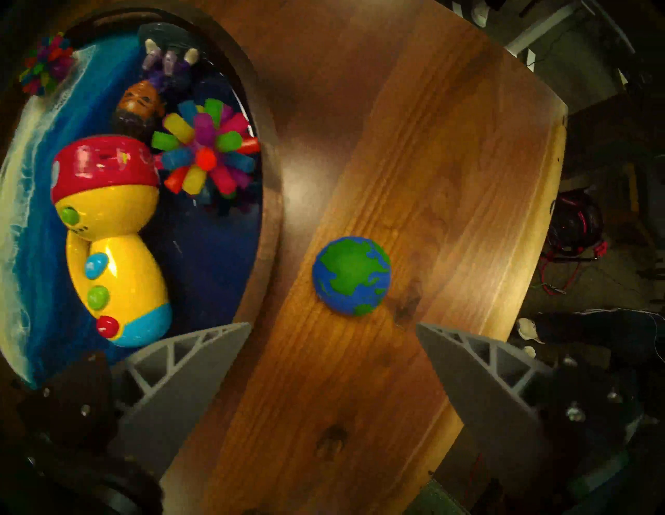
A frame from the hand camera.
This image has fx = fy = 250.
[request] Let's figure out how wide the ball located at 352,267 is.
(1) 3.9 inches (2) 2.3 inches (3) 1.4 inches (4) 0.8 inches
[reply] 2
